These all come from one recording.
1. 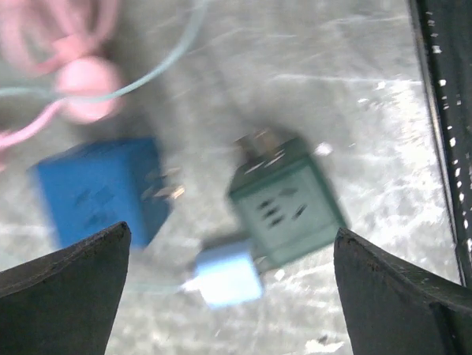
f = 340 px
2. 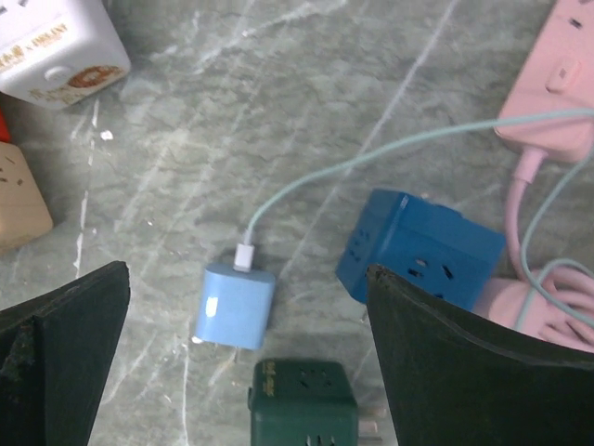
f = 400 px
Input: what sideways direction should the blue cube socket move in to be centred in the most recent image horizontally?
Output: left
